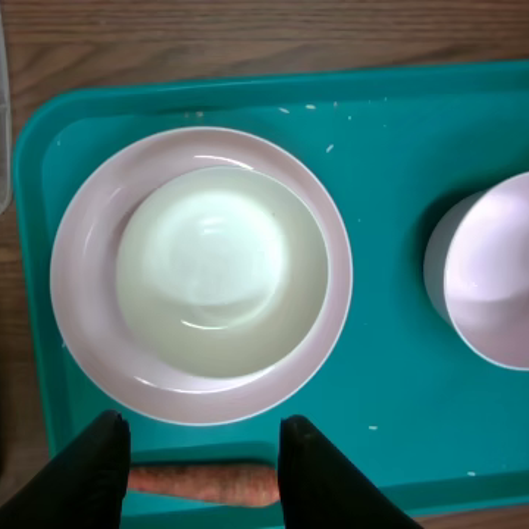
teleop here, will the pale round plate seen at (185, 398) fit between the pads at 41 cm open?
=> yes
